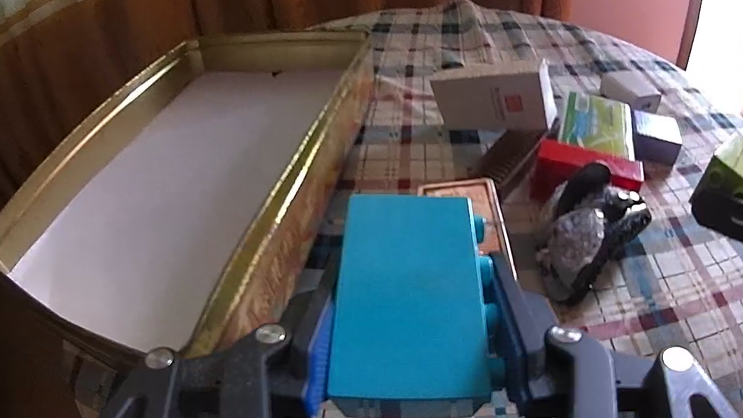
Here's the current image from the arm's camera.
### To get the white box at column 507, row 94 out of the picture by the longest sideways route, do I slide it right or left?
left

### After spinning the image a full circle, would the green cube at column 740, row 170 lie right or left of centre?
right

